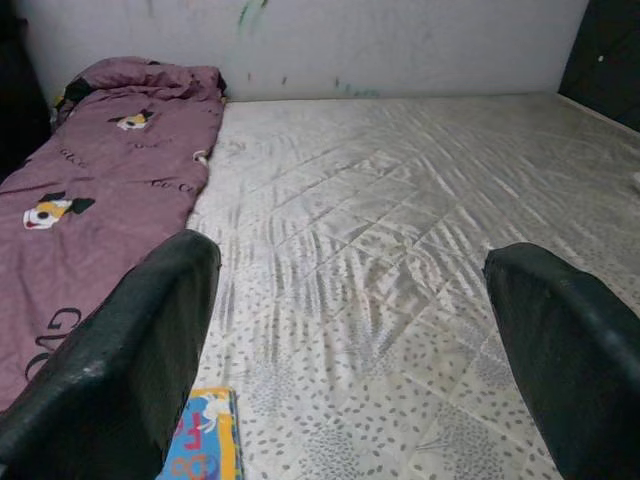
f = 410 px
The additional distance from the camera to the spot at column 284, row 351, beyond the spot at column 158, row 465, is 0.49 m.
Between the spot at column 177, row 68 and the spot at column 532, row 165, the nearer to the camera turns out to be the spot at column 532, row 165.
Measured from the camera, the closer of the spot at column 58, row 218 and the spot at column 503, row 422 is the spot at column 503, row 422.
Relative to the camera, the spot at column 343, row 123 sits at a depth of 1.26 m.
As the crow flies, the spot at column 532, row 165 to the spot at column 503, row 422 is 0.77 m.
